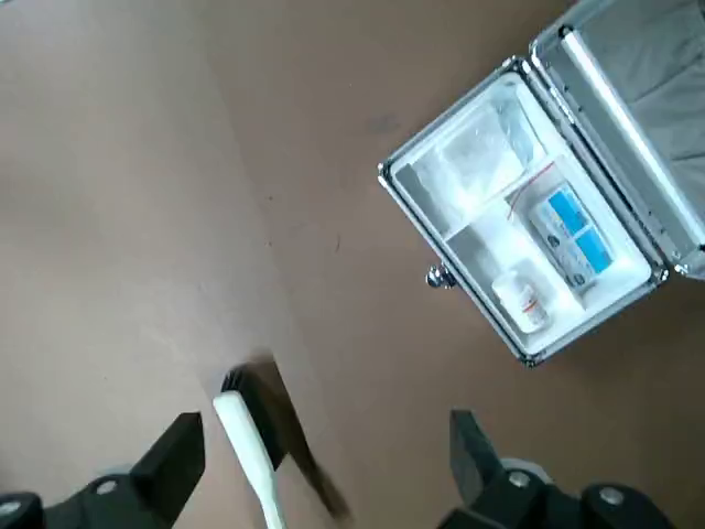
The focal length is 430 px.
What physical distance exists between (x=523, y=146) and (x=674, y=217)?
0.144 meters

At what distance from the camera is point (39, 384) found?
0.603 m

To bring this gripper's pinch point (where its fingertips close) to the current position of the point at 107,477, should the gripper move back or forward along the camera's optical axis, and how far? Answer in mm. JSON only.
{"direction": "back", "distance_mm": 52}

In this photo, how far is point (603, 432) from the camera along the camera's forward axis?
558 mm

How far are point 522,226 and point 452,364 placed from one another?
22.1cm

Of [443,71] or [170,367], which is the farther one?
[170,367]

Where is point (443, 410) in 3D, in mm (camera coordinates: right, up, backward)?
(119, -192, -567)

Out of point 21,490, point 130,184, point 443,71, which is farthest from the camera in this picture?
point 21,490

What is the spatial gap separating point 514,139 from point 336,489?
0.517 meters

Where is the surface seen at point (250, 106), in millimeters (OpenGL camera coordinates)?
(-121, 187, -496)

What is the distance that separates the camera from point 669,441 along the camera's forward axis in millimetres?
554

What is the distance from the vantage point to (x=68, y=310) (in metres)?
0.573

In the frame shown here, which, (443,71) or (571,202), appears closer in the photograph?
(571,202)

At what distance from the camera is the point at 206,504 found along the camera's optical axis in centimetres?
62.8

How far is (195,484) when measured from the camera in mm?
134

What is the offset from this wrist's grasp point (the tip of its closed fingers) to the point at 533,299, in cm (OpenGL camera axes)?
(18.5, 2.2, -26.1)

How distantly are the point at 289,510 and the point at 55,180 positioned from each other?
55.2 cm

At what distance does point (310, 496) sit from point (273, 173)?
1.497 feet

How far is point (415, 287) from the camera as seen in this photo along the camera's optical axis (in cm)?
53.2

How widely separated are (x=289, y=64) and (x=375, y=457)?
518mm

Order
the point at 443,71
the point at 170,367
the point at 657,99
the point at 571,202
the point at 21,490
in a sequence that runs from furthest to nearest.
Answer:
the point at 21,490 > the point at 170,367 > the point at 443,71 > the point at 571,202 > the point at 657,99

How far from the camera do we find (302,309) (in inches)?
21.60

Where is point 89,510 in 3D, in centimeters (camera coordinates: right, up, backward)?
(-5.6, -5.2, -9.0)

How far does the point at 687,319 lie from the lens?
0.516m

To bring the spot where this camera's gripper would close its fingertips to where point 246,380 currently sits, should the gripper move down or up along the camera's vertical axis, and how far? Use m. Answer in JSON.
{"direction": "down", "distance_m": 0.098}

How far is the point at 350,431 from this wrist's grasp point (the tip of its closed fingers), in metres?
0.462

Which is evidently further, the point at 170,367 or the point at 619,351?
the point at 170,367
